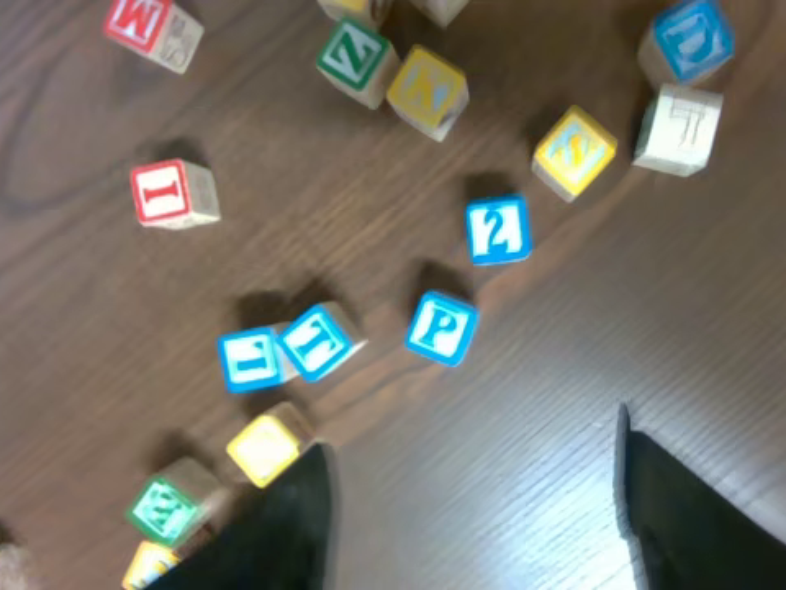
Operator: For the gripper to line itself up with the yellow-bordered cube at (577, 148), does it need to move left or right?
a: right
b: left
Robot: a: right
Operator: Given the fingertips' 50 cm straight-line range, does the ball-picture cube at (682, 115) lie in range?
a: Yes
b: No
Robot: a: Yes
